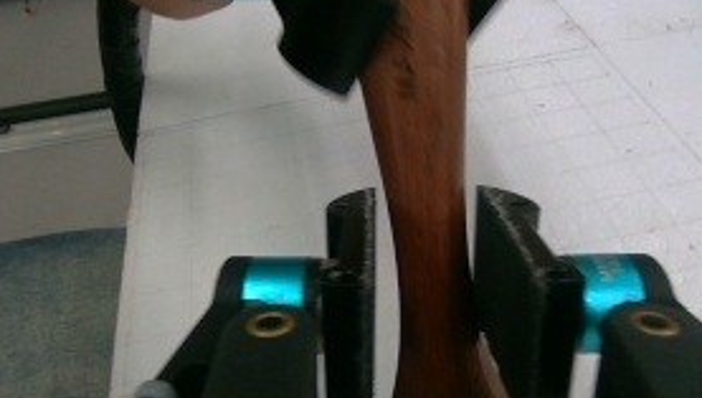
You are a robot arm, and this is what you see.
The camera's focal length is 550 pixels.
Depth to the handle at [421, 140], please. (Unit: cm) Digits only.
8.6
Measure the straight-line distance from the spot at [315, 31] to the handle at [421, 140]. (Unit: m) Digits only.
0.024
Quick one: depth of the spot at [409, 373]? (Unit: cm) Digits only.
8.8
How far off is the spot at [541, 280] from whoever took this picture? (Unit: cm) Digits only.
7.0
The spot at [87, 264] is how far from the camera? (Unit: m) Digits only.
0.311
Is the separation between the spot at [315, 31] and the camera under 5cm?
No
